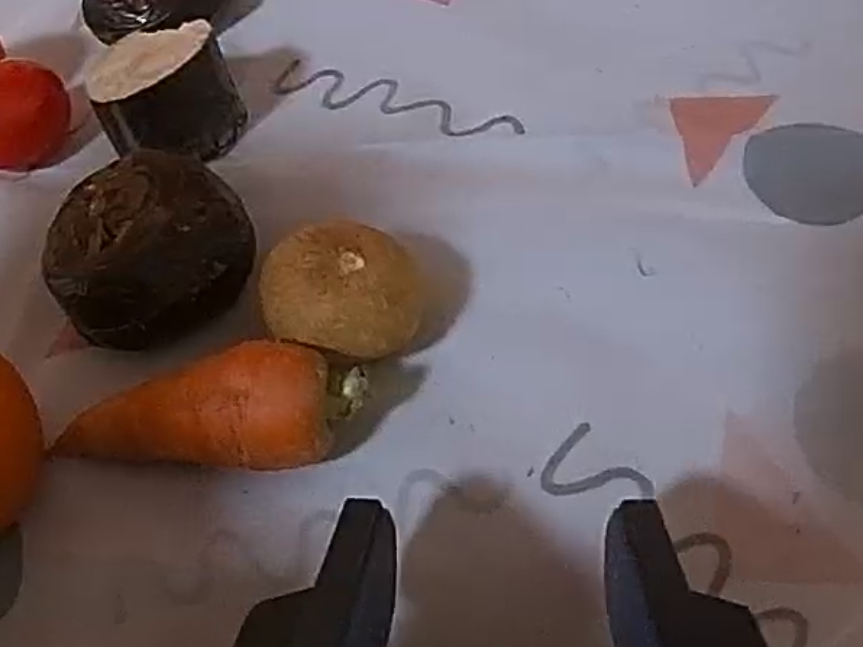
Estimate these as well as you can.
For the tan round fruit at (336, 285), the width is 3.0 cm.
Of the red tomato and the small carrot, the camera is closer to the small carrot.
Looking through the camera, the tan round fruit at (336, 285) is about 14.6 cm away.
